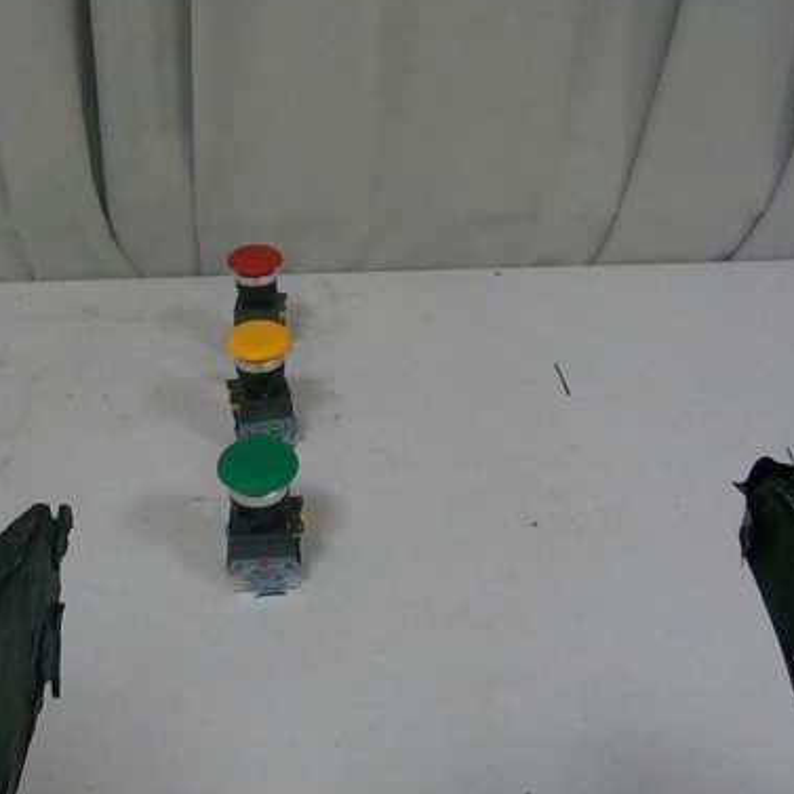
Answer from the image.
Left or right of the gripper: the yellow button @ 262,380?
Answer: Left
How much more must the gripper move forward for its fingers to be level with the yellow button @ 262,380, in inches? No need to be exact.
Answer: About 13 in
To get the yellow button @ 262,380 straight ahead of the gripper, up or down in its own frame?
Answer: Down
